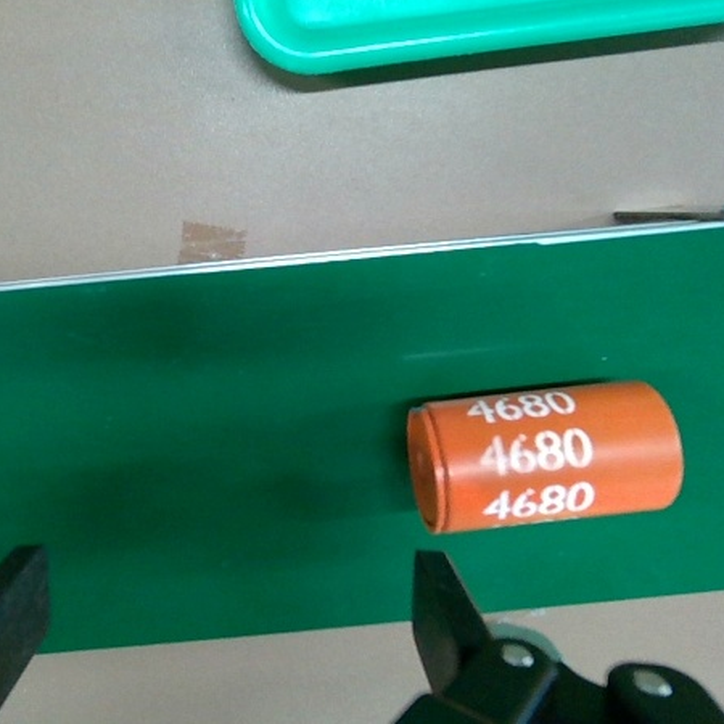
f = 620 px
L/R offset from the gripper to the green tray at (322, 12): right: 0.03 m
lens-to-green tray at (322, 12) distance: 0.26 m
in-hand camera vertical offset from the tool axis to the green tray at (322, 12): up: 0.19 m
